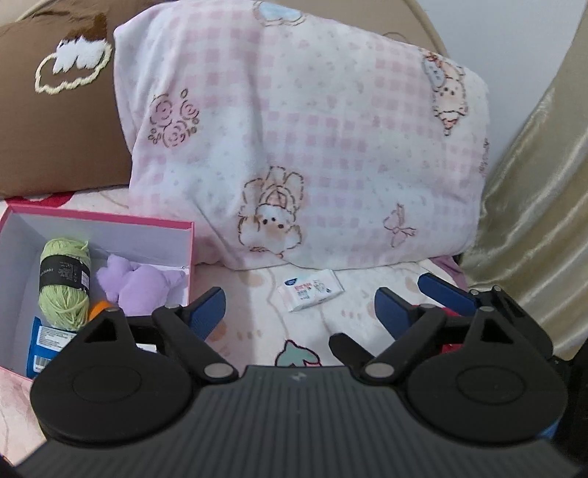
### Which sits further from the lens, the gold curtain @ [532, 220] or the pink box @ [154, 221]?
The gold curtain is the more distant one.

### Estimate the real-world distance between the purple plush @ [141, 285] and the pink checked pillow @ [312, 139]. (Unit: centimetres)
Roughly 29.3 centimetres in a straight line.

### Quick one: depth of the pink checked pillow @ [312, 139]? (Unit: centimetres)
Estimated at 35.7 centimetres.

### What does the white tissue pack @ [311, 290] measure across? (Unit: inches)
It measures about 1.8 inches.

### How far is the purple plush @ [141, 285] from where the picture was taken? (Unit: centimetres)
The camera is 30.1 centimetres from the purple plush @ [141, 285].

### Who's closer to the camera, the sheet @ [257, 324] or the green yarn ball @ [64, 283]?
It looks like the green yarn ball is nearer.

